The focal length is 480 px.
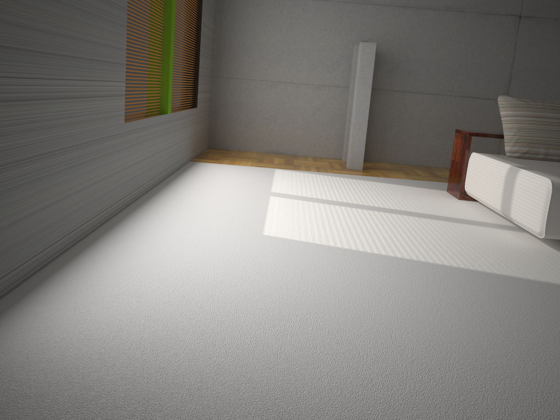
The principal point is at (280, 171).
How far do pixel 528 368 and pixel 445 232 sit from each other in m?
1.92

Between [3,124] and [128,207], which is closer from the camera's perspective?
[3,124]

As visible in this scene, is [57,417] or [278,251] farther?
[278,251]

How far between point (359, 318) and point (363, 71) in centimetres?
458

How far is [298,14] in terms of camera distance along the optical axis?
7107 mm

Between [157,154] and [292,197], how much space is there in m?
1.33

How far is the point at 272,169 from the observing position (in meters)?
6.03

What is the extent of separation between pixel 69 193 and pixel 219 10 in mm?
5068

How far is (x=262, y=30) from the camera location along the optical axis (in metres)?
7.16

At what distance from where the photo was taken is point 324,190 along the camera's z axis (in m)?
5.03

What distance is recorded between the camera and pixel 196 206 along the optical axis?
13.0 feet

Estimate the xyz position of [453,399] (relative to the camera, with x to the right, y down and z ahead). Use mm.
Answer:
(599, 790, 1673)

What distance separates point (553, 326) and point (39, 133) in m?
2.63

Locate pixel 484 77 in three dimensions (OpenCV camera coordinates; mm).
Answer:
(3042, -1399, 7200)

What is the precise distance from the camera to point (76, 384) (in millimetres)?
1588

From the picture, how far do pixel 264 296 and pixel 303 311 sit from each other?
0.23 meters

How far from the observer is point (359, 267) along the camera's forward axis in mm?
2867

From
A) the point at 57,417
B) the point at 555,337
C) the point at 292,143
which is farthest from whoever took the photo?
the point at 292,143

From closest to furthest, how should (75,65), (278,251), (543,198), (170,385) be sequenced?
(170,385) < (75,65) < (278,251) < (543,198)

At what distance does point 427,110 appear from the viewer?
7303 mm

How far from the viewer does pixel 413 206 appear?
4.58m

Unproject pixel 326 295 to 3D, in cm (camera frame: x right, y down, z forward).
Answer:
(23, 63, 244)
